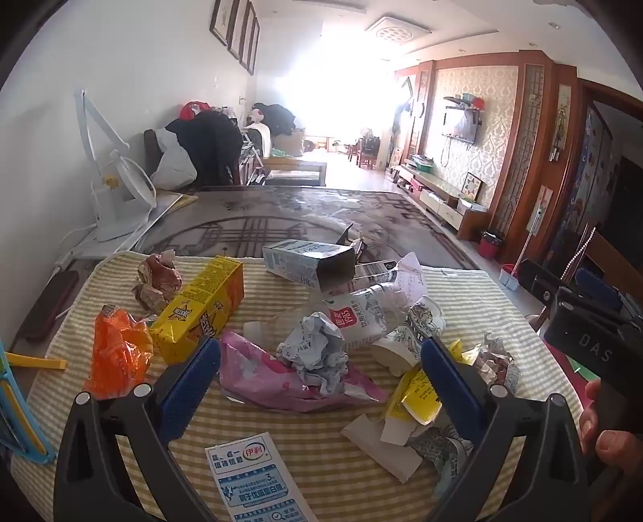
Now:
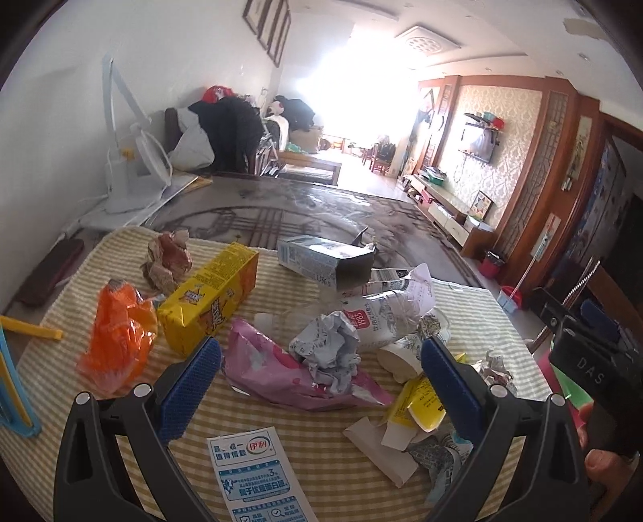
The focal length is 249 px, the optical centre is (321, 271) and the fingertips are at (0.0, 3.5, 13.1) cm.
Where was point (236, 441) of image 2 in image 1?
[233, 449]
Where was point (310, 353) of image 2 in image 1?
[296, 356]
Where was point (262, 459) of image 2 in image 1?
[258, 464]
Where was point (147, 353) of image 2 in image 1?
[144, 372]
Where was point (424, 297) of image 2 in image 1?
[415, 287]
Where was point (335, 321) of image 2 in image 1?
[316, 322]
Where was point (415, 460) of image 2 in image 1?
[418, 453]
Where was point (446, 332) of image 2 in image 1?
[440, 320]
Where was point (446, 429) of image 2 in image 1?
[447, 420]
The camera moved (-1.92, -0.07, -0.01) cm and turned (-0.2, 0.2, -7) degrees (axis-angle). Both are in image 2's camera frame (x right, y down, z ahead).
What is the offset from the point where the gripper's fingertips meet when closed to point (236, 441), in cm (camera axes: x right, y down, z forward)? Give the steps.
Same point in image 1: (233, 449)
Lens distortion: too large to triangulate
Depth by eye ~ 13.3 cm
Right of the camera ~ -5.8 cm
Down from the camera ~ 11.7 cm
Offset = (right, down, depth) - fingertips = (-5.8, 11.7, 13.3) - (0.0, 3.5, 13.1) = (-5.8, 8.2, 0.2) cm
Would closing now pinch that exact spot? no
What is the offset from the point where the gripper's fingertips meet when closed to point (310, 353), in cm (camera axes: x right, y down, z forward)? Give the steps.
Same point in image 1: (296, 356)
Lens distortion: small
Without the rotation = (296, 356) rotated by (0.2, -0.2, 7) degrees = (285, 351)
Shift in x = 285 - 310 = -25 px
Pixels from centre = 285 - 321 = -36 px
Depth = (focal length * move right - pixels from centre * move ahead) / shift = (249 * (-1.92) - (-36) * (-0.01)) / (-25) = (-478.08 - 0.36) / (-25) = -478.44 / (-25) = 19.1 cm
Right of the camera ~ -0.9 cm
Down from the camera ~ 6.6 cm
Offset = (right, down, depth) - fingertips = (-0.9, 6.6, 19.1) - (0.0, 3.5, 13.1) = (-0.9, 3.1, 6.0) cm
Would closing now pinch that exact spot? no
